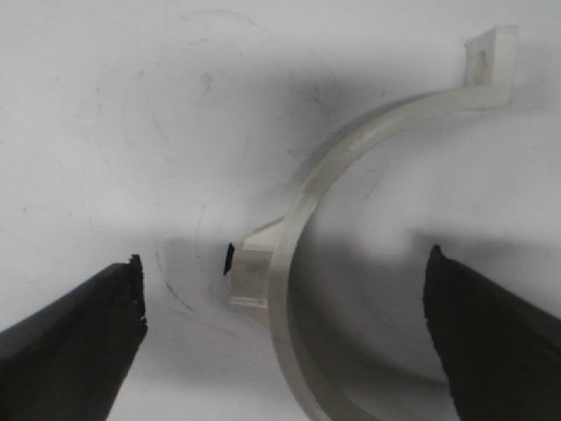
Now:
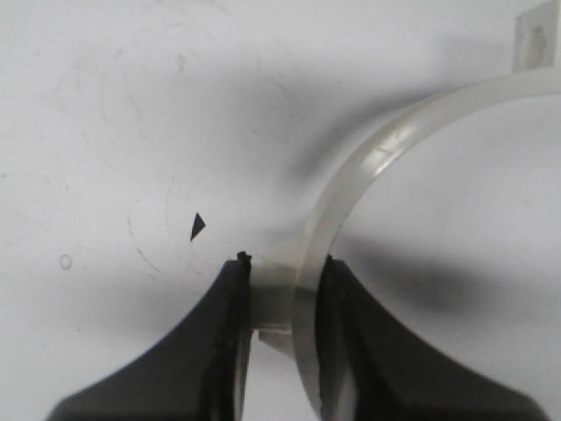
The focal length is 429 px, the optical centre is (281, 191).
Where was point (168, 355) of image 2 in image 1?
on the gripper
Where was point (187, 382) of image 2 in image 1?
on the gripper
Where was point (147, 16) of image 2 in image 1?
[170, 32]
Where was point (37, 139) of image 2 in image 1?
[58, 170]
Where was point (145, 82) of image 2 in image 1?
[170, 103]
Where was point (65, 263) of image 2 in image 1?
hidden
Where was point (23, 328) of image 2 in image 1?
hidden
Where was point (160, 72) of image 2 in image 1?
[186, 92]
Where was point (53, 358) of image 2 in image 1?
hidden
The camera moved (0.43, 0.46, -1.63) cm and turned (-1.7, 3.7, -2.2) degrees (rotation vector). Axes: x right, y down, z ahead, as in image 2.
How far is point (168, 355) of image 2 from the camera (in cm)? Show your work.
Same point in image 1: it moves with the camera, so can't triangulate
Depth ≈ 7.3 cm
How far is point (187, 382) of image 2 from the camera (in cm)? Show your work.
Same point in image 1: it moves with the camera, so can't triangulate
Depth ≈ 6.3 cm
